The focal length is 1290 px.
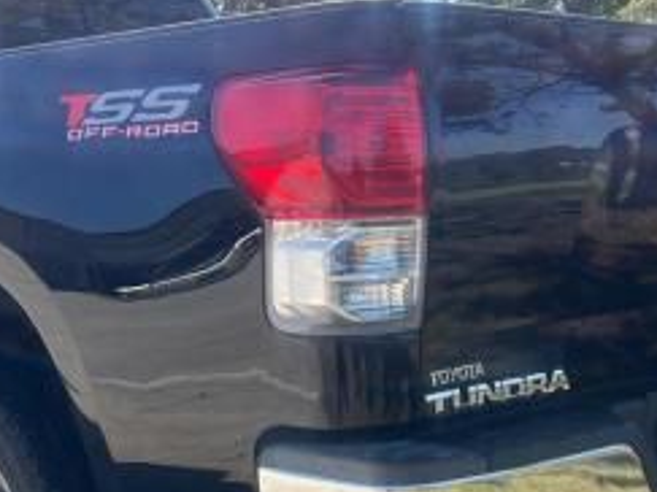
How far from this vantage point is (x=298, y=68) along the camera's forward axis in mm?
2180

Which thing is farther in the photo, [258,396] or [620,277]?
[620,277]

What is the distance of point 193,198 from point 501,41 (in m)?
0.63

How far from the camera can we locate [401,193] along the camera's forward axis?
2.17 m

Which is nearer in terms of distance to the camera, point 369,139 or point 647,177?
point 369,139

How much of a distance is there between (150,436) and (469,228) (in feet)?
2.31

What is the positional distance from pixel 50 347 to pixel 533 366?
0.95 meters

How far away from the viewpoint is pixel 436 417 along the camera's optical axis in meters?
2.25

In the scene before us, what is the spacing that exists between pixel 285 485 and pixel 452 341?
38 cm

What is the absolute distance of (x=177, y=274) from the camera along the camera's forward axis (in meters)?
2.31

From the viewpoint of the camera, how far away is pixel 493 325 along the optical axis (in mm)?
2359

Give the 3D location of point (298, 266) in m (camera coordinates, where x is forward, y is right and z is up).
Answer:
(2.16, -0.05, -0.03)

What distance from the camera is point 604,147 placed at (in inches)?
102

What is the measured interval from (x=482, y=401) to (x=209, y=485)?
1.69 ft

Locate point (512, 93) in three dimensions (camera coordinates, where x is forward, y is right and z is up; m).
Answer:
(2.40, 0.33, 0.28)

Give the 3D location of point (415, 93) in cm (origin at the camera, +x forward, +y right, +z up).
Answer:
(220, 14, 26)

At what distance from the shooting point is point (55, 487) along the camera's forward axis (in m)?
2.58

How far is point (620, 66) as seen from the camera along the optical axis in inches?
103

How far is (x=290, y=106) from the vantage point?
7.11ft

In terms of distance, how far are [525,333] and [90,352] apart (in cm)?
82

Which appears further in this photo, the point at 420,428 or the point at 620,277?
the point at 620,277
